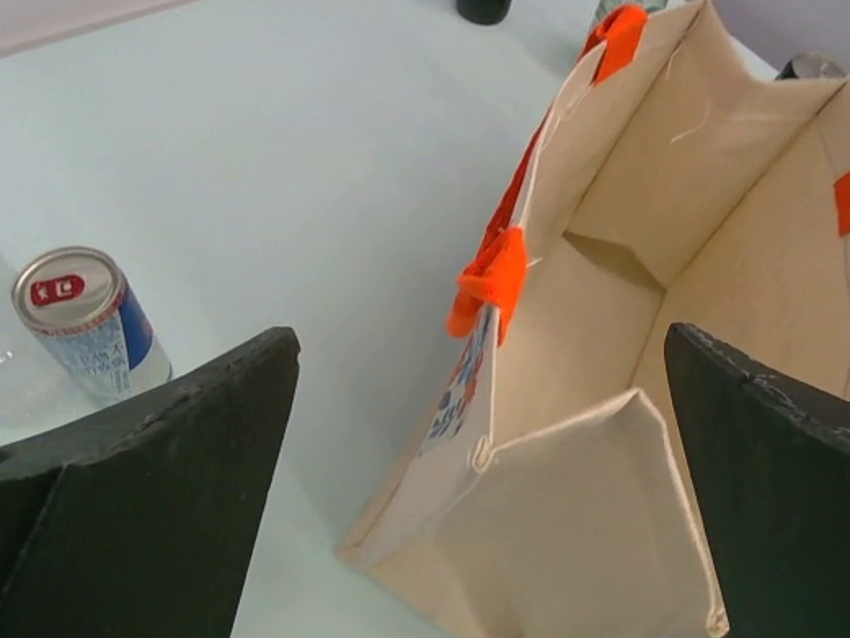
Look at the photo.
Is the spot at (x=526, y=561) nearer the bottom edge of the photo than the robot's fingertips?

Yes.

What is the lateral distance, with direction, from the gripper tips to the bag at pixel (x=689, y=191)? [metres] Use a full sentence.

The off-center distance of the bag at pixel (x=689, y=191) from the gripper centerline is 0.148 meters right.

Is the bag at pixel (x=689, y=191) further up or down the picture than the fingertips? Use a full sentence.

The bag at pixel (x=689, y=191) is further up in the picture.

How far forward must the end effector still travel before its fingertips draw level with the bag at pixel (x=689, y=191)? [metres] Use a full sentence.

Moving straight along its axis, the tool tip reaches the level of the bag at pixel (x=689, y=191) after 0.249 meters.

